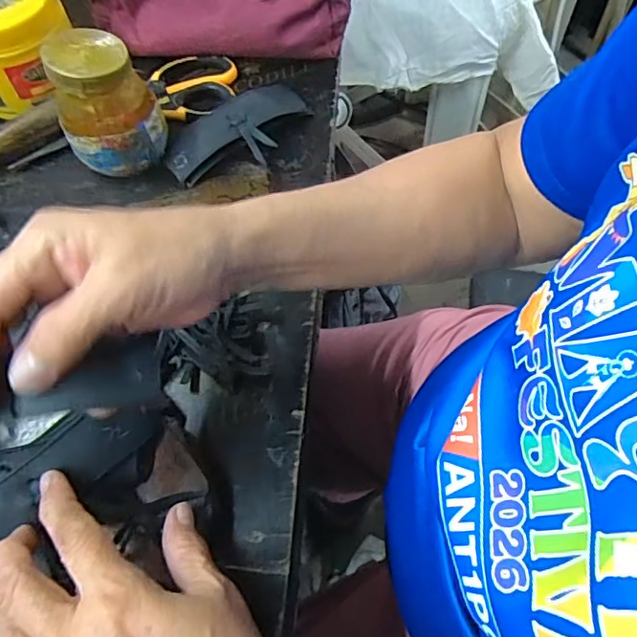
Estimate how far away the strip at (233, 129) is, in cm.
45.9
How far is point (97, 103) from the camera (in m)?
0.378
